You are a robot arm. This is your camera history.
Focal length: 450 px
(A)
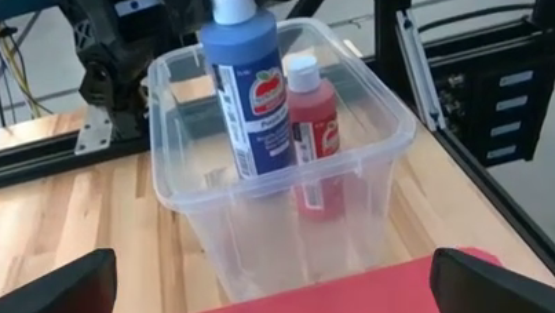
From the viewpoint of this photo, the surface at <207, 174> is 0.546 metres away.
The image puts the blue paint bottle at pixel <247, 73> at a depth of 0.279 metres.
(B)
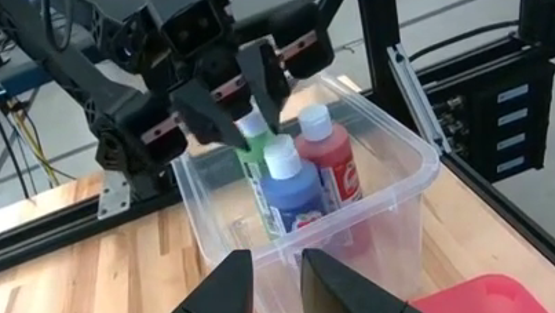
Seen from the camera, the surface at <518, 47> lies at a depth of 0.691 metres.
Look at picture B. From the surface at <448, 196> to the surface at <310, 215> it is 0.213 metres.
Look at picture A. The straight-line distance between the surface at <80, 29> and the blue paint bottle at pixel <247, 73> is 0.341 metres.
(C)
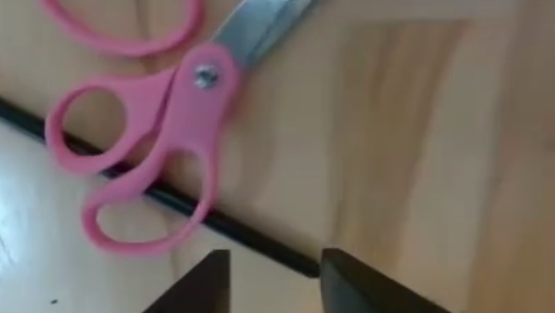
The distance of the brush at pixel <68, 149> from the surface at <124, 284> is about 0.059 metres.
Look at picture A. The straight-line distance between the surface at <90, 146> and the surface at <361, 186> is 0.422 metres.
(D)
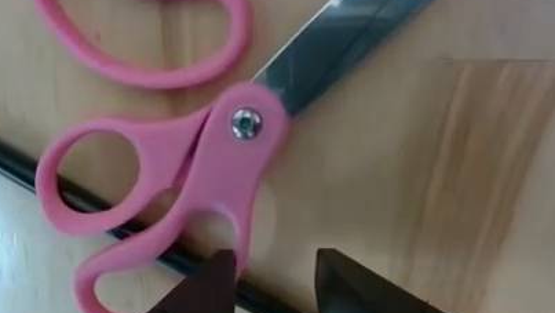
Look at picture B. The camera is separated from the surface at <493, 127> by 0.694 metres.
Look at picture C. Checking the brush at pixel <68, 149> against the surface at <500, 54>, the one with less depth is the surface at <500, 54>.
